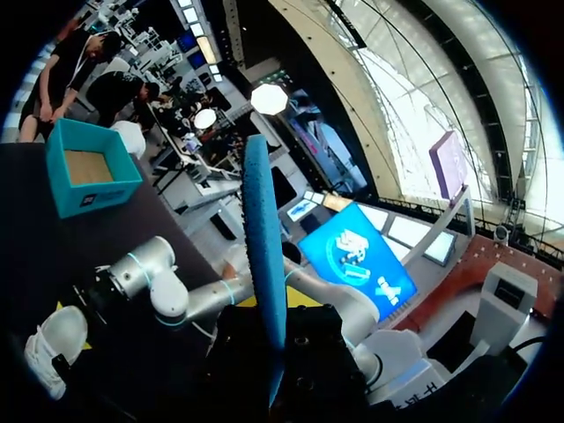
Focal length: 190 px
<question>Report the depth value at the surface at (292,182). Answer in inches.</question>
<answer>Roughly 252.7in from the viewpoint.</answer>
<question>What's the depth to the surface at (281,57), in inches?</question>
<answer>It's roughly 181.4in from the lens.</answer>
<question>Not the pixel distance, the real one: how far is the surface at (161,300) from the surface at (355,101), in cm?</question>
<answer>About 586.9cm.</answer>
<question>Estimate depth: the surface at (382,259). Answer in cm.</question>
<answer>Roughly 140.2cm from the viewpoint.</answer>
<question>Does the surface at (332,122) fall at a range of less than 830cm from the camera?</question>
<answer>Yes.</answer>
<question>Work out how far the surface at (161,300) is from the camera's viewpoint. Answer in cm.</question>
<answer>I'd estimate 33.2cm.</answer>
